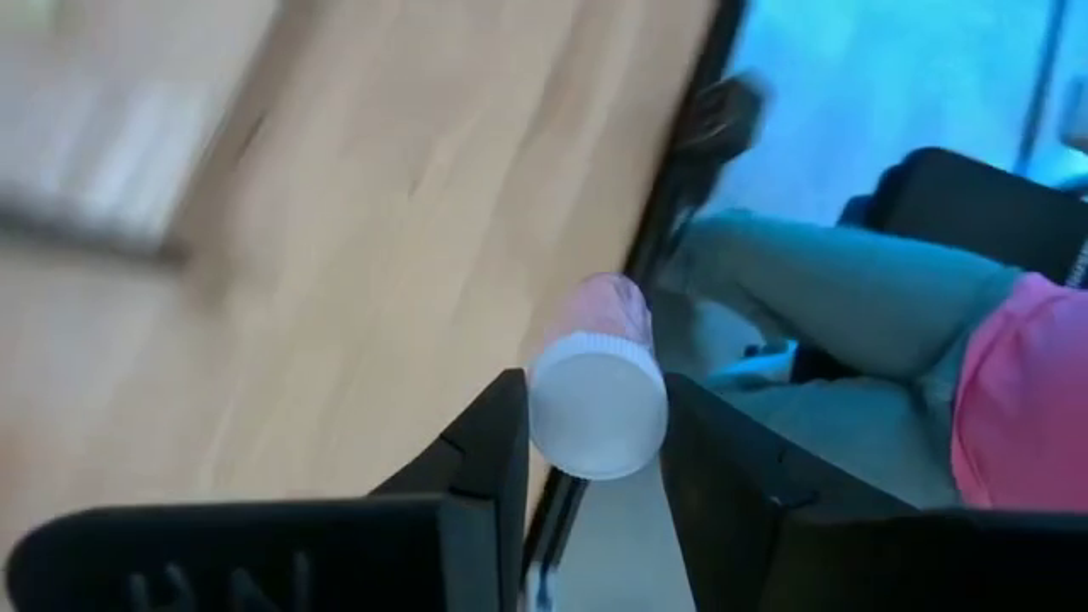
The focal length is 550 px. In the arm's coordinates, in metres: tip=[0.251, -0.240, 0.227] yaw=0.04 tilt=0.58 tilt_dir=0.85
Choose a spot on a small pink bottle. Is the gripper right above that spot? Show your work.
Small pink bottle: at (599, 340)
Spot straight below the gripper: (599, 406)
Gap right in the image ≈ -0.007 m
Gap up in the image ≈ 0.013 m
Image right, in the arm's axes = (cos(yaw), sin(yaw)) = (cos(0.04), sin(0.04)) = (0.999, 0.040)
Image up, in the arm's axes = (-sin(yaw), cos(yaw)) = (-0.040, 0.999)
Move = gap right × image right + gap up × image up = -0.007 × (0.999, 0.040) + 0.013 × (-0.040, 0.999) = (-0.008, 0.013) m
Goal = tip + move = (0.251, -0.240) + (-0.008, 0.013) = (0.243, -0.227) m
Length of the move = √((-0.008)² + 0.013²) = 0.015 m
Lined up (within 0.02 m)? 0.015 < 0.02, so yes
